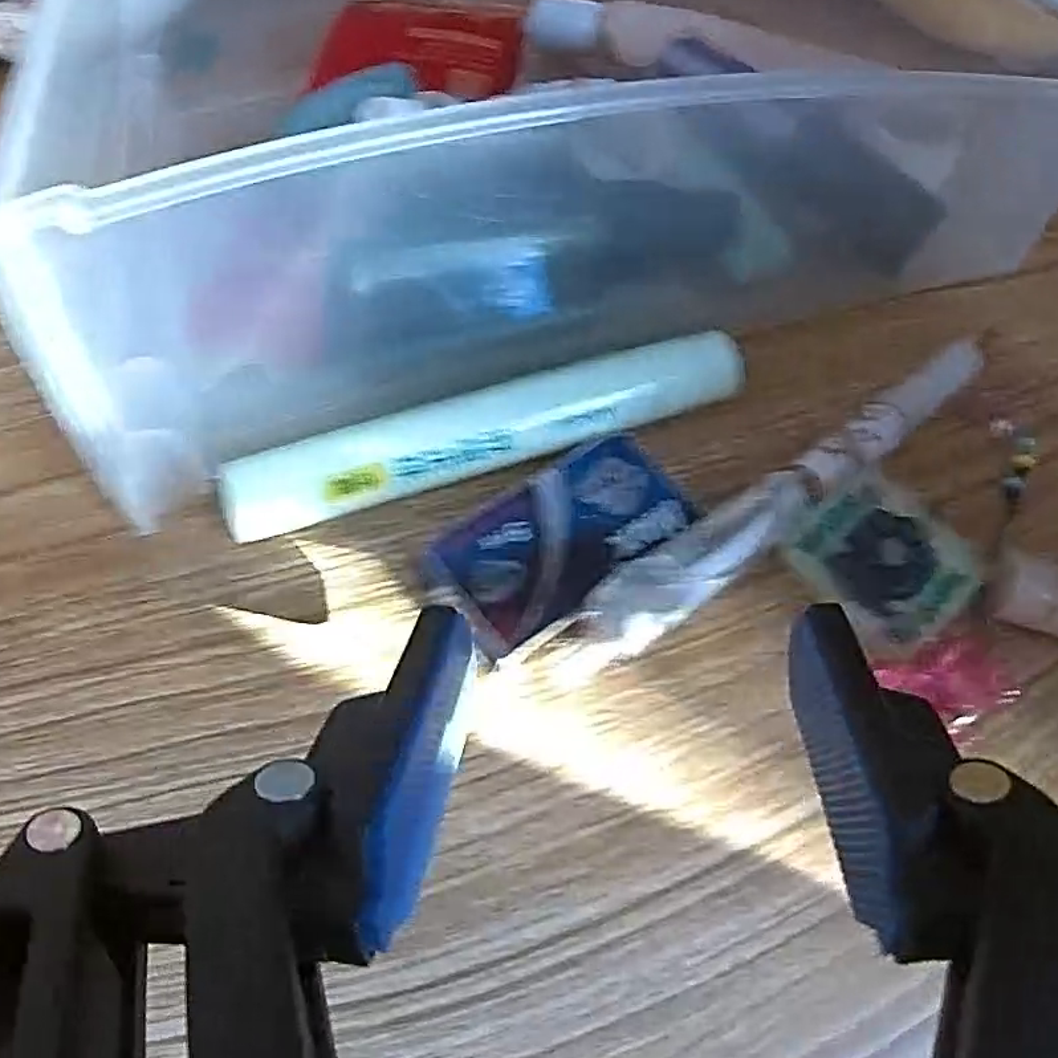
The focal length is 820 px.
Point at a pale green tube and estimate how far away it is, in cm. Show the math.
Location: (477, 434)
Edges: (470, 393), (493, 471)
Apparent size = sqrt((493 - 470)^2 + (471 - 393)^2) = 81 px
Physical size: about 1.5 cm
Depth = focal length * physical size / apparent size = 820 * 1.5 / 81 = 15.2 cm
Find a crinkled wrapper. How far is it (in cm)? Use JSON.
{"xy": [676, 593], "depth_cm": 14.1}
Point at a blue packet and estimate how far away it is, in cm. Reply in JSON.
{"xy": [564, 546], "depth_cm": 14.6}
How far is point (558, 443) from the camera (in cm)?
15.7
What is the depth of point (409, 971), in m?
0.103
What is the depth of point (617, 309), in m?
0.164
